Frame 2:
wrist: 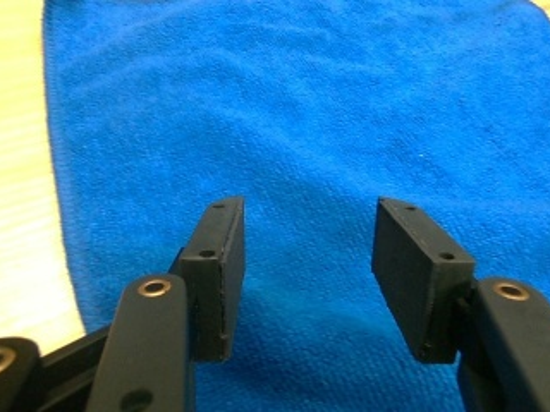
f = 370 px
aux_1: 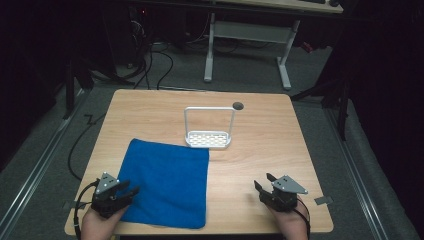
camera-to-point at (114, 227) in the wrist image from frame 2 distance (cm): 13.9
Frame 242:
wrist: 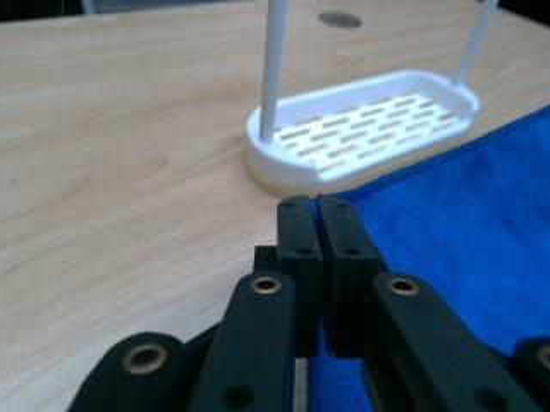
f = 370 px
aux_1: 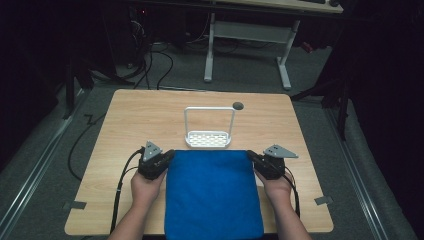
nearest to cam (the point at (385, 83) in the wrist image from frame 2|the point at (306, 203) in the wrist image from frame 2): point at (306, 203) in the wrist image from frame 2
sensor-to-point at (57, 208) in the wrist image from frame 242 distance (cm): 18.6
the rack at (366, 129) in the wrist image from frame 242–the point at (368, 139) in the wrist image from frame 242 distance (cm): 1.2
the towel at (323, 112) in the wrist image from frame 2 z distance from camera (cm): 18.0
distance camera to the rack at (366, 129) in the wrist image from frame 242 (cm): 23.8
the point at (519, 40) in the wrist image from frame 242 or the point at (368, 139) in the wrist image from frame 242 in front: point at (368, 139) in the wrist image from frame 242
